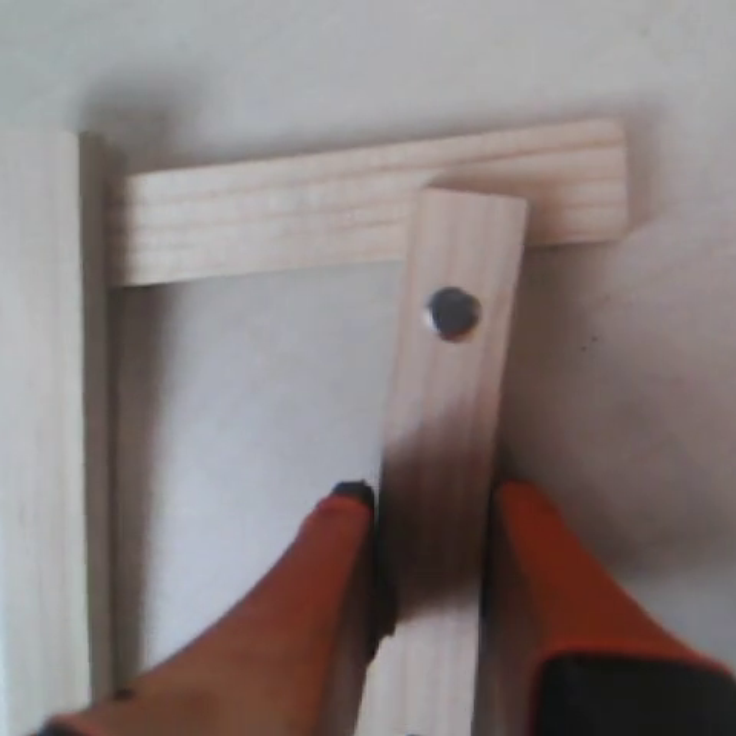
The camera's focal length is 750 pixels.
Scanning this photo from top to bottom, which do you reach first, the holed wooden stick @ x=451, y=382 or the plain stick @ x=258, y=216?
the plain stick

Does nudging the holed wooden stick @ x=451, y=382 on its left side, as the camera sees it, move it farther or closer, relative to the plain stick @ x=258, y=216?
farther

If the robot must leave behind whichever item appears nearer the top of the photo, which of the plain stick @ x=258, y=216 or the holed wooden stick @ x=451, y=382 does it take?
the holed wooden stick

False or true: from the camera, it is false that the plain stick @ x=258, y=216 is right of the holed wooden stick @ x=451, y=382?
true

